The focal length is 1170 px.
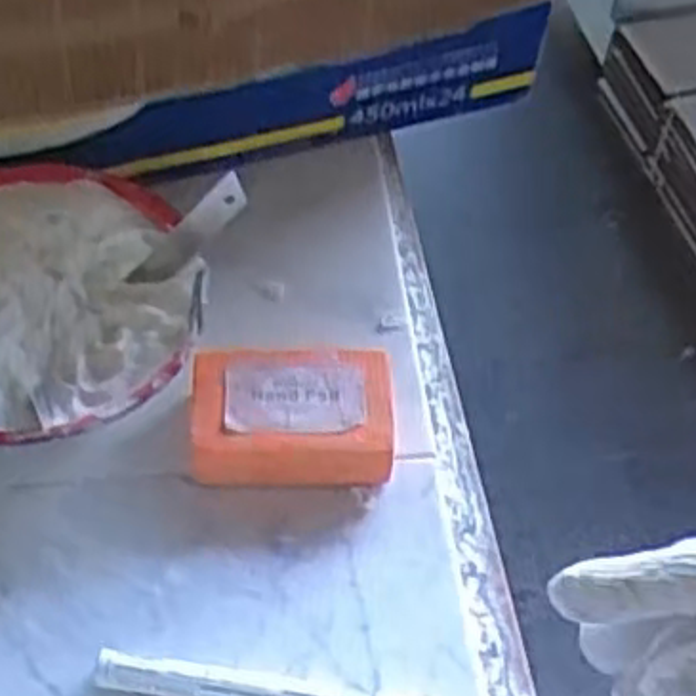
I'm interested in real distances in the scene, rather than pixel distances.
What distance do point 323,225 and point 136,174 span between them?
110 millimetres

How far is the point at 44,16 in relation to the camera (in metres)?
0.562

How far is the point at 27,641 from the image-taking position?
495 millimetres

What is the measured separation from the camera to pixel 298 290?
63.3cm

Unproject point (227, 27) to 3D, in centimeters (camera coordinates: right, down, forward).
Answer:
(-6.3, -16.5, 61.5)

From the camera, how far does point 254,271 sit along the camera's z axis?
63.2 cm

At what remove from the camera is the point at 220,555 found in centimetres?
52.5

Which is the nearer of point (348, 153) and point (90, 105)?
point (90, 105)

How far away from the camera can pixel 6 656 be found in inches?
19.30

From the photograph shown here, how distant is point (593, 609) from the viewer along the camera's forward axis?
0.425 meters

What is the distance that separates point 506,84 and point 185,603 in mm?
380

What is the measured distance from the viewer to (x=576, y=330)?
5.442 feet

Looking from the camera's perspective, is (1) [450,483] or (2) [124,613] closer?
(2) [124,613]

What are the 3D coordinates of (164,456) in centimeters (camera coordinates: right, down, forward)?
(-8.7, 5.1, 54.9)

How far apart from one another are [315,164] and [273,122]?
0.126 ft

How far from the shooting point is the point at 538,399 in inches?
62.46

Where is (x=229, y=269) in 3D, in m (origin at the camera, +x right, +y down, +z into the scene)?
(-0.063, -0.041, 0.623)

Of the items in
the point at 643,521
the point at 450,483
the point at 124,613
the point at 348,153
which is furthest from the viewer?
the point at 643,521

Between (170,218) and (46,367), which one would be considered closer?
(46,367)

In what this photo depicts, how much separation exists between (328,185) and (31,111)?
17.9 centimetres

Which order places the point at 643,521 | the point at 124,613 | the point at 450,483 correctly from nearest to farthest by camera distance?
the point at 124,613 < the point at 450,483 < the point at 643,521

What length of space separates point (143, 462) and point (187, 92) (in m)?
0.212

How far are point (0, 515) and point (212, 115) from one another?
25.3 cm
